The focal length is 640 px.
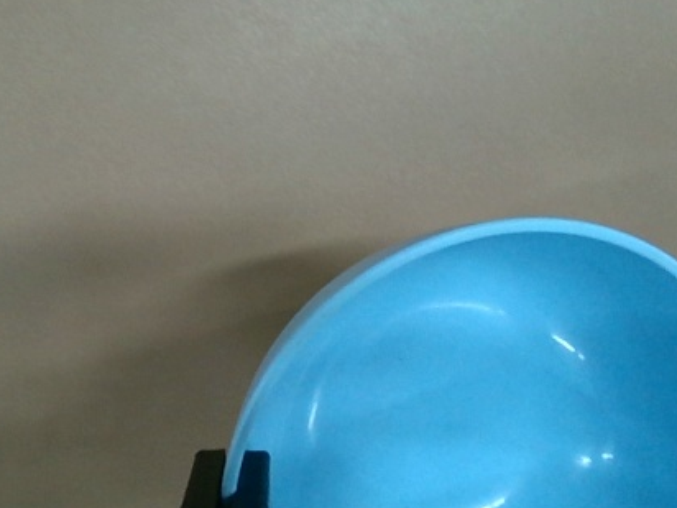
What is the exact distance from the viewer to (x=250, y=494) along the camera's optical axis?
0.448ft

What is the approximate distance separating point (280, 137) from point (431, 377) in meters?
0.106

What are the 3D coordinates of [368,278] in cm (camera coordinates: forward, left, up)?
(14.4, -0.6, -0.5)

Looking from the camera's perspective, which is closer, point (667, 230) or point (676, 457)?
point (676, 457)

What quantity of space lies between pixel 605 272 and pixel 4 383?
0.218m

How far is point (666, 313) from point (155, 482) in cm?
20.1

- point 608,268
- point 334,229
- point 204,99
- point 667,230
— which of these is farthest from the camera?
point 667,230

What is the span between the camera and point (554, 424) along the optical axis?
0.194m

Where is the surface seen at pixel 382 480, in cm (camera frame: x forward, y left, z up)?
(18.9, -1.2, -6.6)

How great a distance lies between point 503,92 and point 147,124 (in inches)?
5.37

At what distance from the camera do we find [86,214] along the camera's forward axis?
0.232 m

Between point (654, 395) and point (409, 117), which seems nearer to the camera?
point (654, 395)

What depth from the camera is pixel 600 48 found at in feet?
0.836

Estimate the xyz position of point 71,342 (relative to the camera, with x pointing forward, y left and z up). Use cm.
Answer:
(24.3, 10.6, -3.5)

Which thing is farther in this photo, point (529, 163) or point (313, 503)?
point (529, 163)

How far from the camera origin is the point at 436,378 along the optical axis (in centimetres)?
18.9

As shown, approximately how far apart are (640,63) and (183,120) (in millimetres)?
178

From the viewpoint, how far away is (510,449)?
194 millimetres

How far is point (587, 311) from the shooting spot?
18.2cm

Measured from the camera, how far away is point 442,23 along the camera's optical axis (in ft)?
0.791

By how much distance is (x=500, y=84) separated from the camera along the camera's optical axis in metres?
0.250

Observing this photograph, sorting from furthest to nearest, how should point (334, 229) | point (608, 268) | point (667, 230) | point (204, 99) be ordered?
point (667, 230) → point (334, 229) → point (204, 99) → point (608, 268)

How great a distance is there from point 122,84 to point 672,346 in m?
0.192
